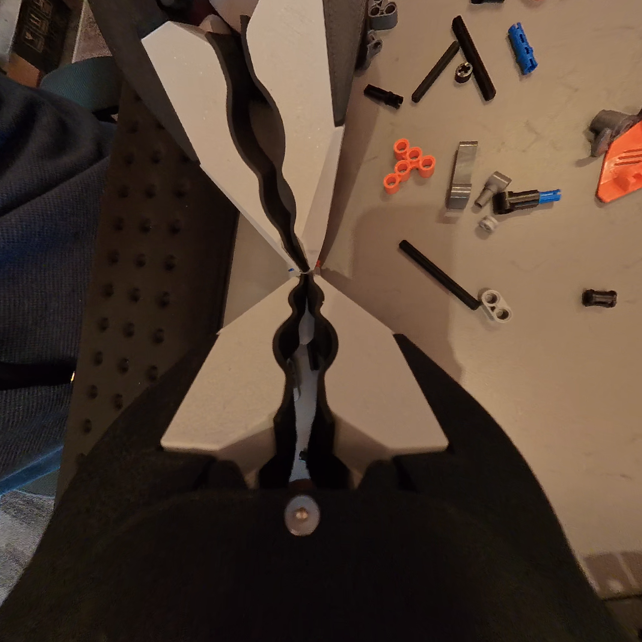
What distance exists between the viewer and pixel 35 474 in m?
0.24

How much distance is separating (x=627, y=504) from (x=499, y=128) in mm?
167

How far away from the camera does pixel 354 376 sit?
82 millimetres

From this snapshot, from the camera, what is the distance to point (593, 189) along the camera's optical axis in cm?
13.4

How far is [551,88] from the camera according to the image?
0.454 feet

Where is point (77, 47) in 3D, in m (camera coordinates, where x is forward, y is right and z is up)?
(1.351, -1.198, 1.347)

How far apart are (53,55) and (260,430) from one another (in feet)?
7.24

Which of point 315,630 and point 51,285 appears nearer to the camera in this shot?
point 315,630

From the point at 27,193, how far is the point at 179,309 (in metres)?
0.13

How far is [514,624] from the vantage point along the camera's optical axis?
0.04m

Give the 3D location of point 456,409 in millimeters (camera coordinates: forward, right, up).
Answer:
(75, 32, -21)

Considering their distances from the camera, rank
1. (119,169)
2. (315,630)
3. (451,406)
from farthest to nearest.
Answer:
(119,169), (451,406), (315,630)

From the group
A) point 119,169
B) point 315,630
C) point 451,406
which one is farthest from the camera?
point 119,169

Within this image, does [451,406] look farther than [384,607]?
Yes

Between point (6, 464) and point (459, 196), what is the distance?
0.32 metres

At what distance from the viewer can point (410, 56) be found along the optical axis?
157mm

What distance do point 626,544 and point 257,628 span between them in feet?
0.53

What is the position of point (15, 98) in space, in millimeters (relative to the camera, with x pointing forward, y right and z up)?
(186, -208, 151)

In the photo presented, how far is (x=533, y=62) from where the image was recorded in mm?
136

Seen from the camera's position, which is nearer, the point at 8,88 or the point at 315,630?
the point at 315,630

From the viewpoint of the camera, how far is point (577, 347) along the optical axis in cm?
13.4

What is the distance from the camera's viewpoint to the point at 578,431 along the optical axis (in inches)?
5.26

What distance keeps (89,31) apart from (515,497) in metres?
2.24
